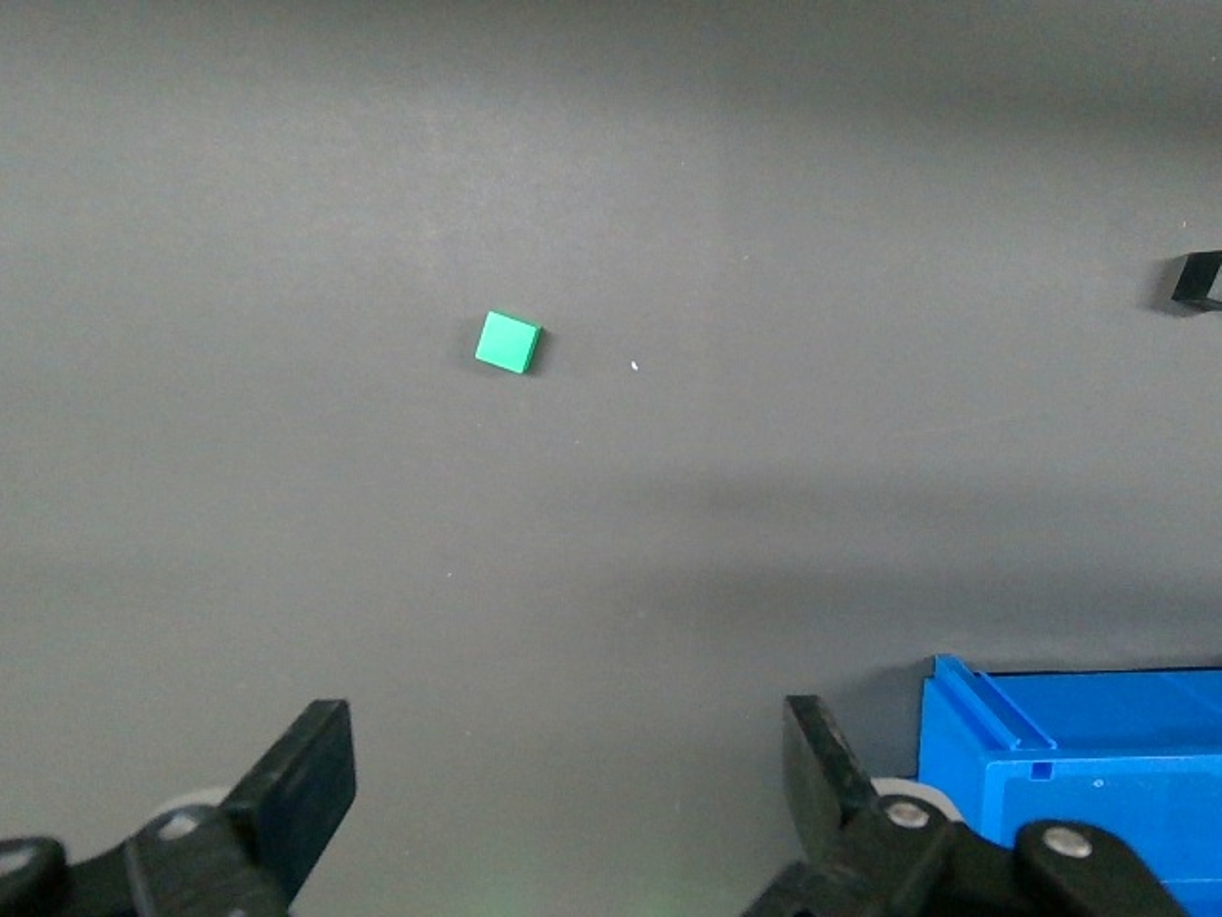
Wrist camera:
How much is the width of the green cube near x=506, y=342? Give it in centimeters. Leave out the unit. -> 4.0
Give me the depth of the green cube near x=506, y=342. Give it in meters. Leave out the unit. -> 0.536
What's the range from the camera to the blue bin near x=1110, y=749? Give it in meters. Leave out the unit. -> 0.489
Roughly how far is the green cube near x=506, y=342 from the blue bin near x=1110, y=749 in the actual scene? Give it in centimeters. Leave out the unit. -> 49.6
